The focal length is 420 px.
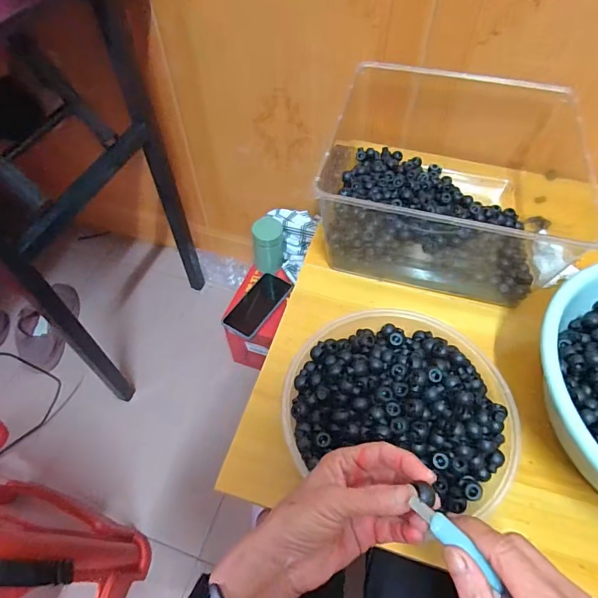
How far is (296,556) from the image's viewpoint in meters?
0.267

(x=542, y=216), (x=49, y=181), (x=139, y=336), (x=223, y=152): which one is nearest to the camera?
(x=542, y=216)

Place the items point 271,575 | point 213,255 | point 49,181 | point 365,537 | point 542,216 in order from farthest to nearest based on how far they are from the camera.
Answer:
1. point 213,255
2. point 49,181
3. point 542,216
4. point 365,537
5. point 271,575

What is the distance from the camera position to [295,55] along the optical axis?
0.684 meters

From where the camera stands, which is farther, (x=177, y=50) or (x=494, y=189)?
(x=177, y=50)

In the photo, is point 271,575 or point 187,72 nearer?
point 271,575

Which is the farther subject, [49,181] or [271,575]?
[49,181]

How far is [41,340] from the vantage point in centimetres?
102.5

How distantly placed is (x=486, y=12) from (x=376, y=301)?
0.409 metres

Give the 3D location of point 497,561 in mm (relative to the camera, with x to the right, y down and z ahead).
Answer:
(114, 151, 239)

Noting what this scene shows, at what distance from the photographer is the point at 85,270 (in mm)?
1203

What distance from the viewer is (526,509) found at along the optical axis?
1.303 ft

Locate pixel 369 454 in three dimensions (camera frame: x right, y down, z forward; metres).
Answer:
(0.050, 0.112, 0.298)

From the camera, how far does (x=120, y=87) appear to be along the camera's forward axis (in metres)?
0.695

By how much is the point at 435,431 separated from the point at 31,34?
712mm

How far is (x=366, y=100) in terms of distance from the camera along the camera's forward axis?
63.6 centimetres

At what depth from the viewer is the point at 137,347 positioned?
3.425 feet

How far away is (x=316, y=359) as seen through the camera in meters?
0.448

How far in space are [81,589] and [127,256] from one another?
2.637ft

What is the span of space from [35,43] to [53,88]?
61 millimetres

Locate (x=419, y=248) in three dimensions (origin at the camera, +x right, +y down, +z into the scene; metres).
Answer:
(0.148, -0.062, 0.506)

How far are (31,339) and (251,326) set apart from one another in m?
0.569

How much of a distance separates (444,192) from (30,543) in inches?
29.30
